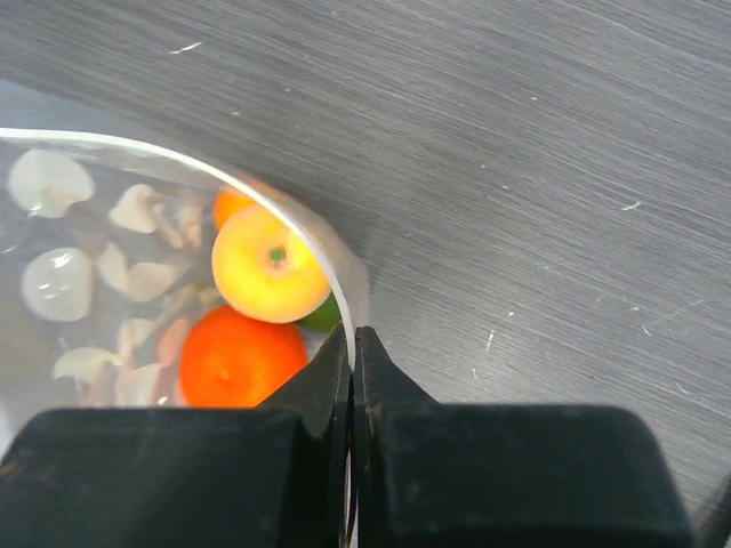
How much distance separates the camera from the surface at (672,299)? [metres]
Approximately 0.315 m

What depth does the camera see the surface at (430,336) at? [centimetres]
Approximately 33.2 cm

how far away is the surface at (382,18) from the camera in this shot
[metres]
Approximately 0.317 m

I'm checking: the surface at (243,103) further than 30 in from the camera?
No

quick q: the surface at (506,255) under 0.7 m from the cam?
Yes

